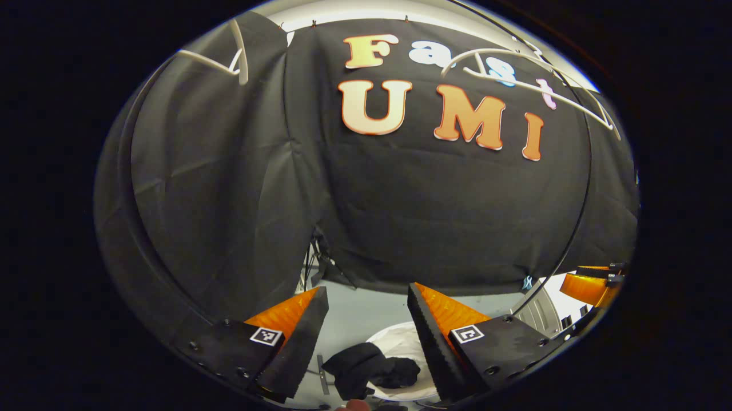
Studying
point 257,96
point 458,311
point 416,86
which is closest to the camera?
point 458,311

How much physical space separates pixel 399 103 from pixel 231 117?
28.43 inches

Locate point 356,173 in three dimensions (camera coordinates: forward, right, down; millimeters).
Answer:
(905, -46, -193)

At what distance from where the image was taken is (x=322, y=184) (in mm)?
988

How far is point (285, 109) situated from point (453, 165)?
0.86m

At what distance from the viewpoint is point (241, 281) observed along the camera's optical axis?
0.59m

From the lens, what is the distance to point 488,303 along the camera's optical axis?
36.24 inches

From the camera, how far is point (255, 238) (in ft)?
2.25

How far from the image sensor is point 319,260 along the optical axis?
43.16 inches

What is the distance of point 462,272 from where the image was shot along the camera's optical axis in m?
1.01

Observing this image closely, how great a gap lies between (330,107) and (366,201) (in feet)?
1.94

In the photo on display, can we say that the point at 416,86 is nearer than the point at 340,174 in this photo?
Yes

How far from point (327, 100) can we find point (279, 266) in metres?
1.00

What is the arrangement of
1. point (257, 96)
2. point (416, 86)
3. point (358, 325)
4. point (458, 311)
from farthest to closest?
point (358, 325)
point (416, 86)
point (257, 96)
point (458, 311)

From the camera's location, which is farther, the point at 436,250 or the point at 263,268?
the point at 436,250

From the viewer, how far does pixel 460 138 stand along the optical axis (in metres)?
0.73

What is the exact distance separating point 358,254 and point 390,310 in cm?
47.9

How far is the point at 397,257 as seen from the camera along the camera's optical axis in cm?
104.5

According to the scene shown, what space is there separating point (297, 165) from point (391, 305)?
1.11 m

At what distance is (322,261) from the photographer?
110.7 cm

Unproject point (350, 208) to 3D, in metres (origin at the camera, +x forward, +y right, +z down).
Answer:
(0.985, -0.080, 0.004)

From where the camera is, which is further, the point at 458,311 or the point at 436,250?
the point at 436,250

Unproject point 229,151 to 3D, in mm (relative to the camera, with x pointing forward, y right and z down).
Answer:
(499, -497, -232)
